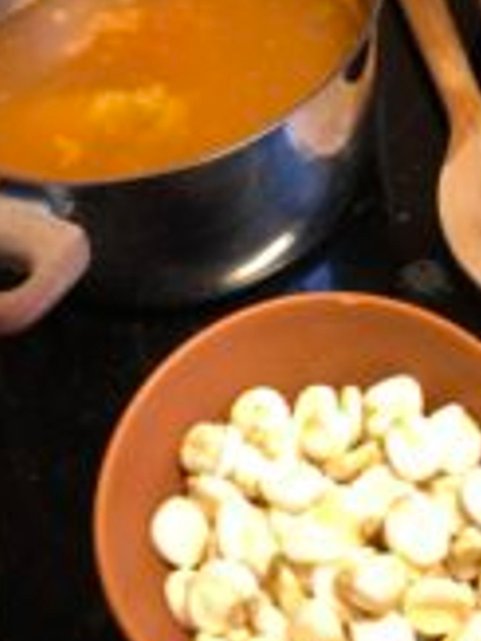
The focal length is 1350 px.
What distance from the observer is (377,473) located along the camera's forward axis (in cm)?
49

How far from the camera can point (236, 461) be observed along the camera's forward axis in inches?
19.7

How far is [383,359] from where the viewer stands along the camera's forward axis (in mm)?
522

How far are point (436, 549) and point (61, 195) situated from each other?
0.60ft

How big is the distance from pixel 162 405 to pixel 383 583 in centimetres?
11

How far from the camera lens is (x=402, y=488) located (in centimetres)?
49

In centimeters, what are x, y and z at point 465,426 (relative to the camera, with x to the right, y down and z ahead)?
(8, 4, 49)

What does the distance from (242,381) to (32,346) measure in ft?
0.41

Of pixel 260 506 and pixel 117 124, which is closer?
pixel 260 506

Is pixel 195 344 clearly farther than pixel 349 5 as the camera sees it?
No

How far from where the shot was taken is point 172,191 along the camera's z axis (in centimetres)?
50

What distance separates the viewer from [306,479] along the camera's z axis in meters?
0.49

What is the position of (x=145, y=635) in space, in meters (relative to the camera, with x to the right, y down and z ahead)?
(-0.03, 0.10, 0.45)

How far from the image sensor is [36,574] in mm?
538

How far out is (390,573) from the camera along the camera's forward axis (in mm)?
450

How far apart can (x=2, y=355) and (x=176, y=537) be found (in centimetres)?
16

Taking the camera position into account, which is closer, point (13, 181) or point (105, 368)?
point (13, 181)

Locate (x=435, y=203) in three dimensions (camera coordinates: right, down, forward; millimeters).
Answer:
(89, -53, 612)

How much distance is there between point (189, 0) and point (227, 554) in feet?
0.93

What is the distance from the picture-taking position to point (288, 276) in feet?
1.98

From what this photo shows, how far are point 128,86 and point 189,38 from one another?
0.13 ft
